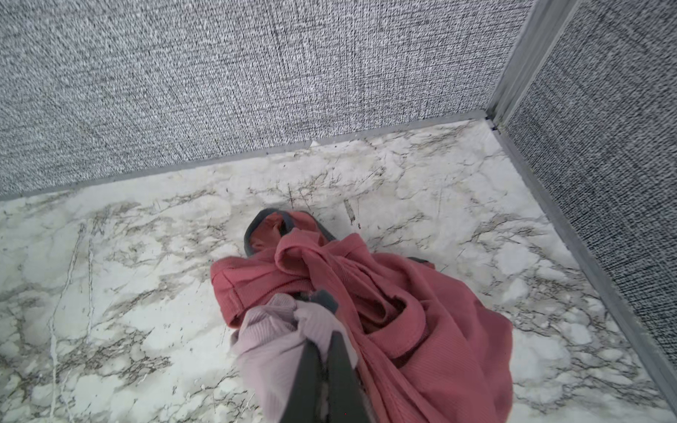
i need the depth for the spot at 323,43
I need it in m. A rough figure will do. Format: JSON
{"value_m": 0.38}
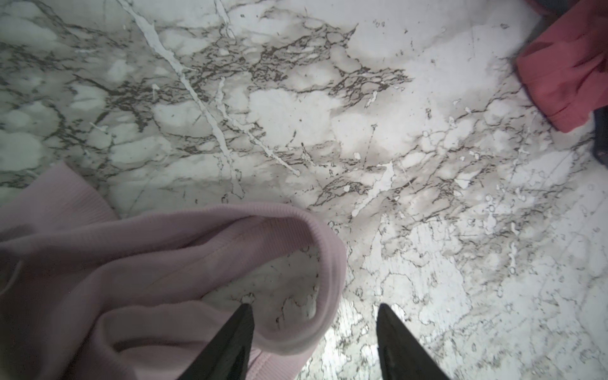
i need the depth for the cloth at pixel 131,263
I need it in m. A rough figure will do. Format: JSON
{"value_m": 0.11}
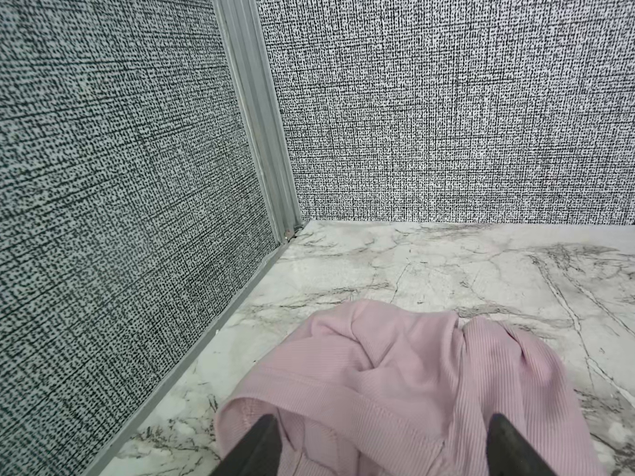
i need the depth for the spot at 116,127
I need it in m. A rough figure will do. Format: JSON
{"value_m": 0.34}
